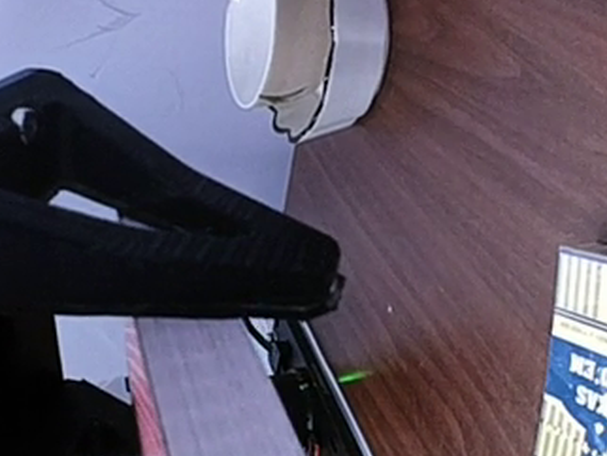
[request] Could you estimate how far pixel <459, 325> is from the camera?
(A) 20.3in
(B) 12.9in
(C) 8.1in
(D) 32.1in
[reply] (B) 12.9in
[request] Is pixel <185, 61> further away from the camera than pixel <283, 223>?
(A) Yes
(B) No
[reply] (A) Yes
[request] Does the camera see pixel <300, 283> from a shorter distance than pixel <202, 87>?
(A) No
(B) Yes
[reply] (B) Yes
[request] Roughly how far is pixel <48, 155> from pixel <459, 325> in the actual scene?
(A) 10.1in
(B) 5.4in
[reply] (A) 10.1in
[request] Would you say pixel <289, 317> sits under 8.2in away from the camera?
(A) Yes
(B) No
[reply] (A) Yes
[request] What distance is pixel <48, 155> from the camera at?
(A) 4.6in
(B) 7.4in
[reply] (A) 4.6in
